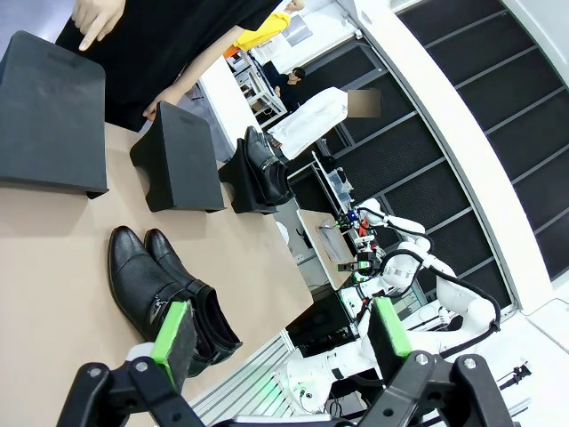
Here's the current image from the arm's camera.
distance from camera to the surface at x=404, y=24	408 cm
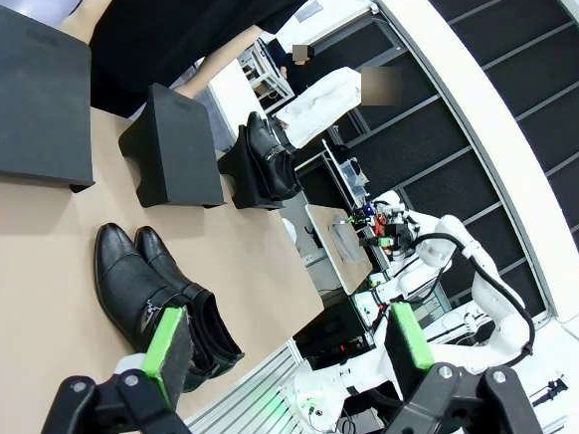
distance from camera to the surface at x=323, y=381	100 cm
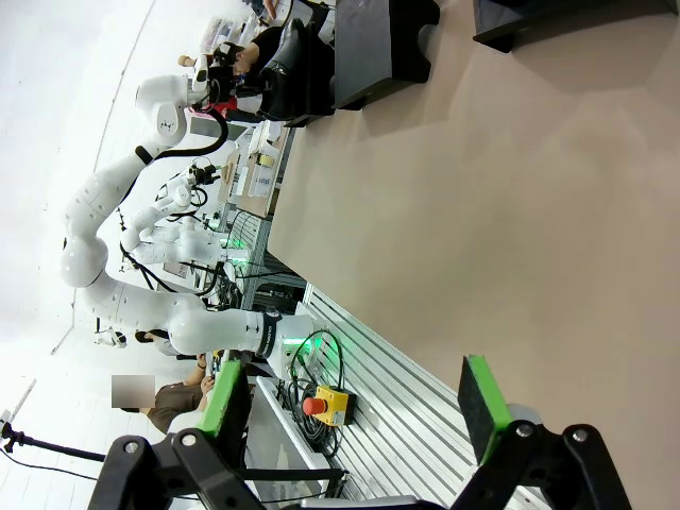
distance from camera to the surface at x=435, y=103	50 cm
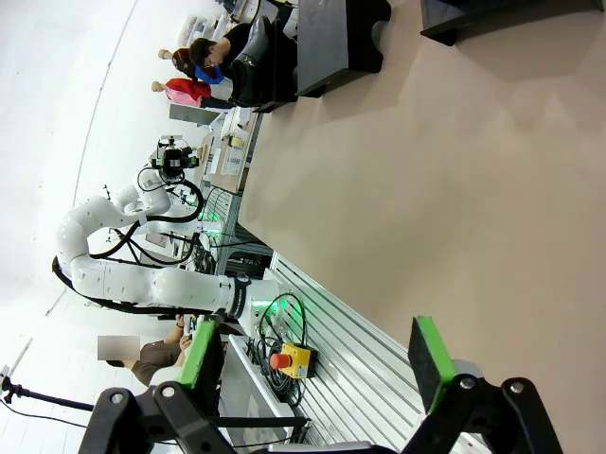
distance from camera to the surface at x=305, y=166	73 cm
